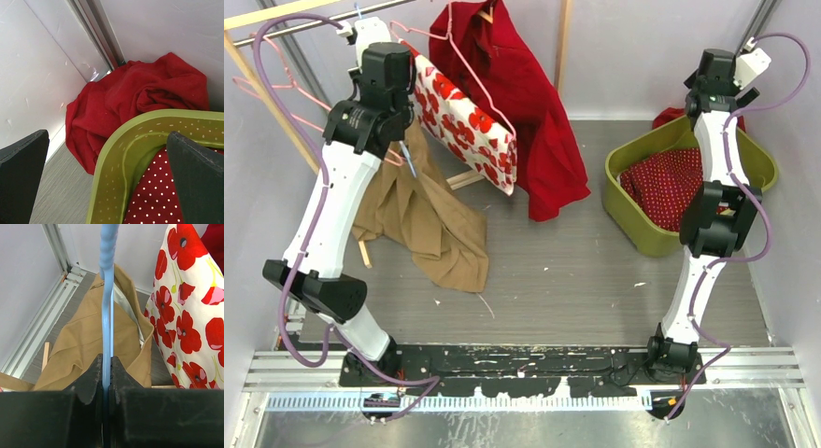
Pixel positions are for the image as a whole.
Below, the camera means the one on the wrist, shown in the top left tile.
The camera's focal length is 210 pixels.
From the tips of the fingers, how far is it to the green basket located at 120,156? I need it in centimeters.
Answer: 10.8 cm.
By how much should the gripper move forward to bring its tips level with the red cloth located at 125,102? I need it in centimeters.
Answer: 11.2 cm.
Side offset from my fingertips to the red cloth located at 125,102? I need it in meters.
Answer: Right 0.025 m.
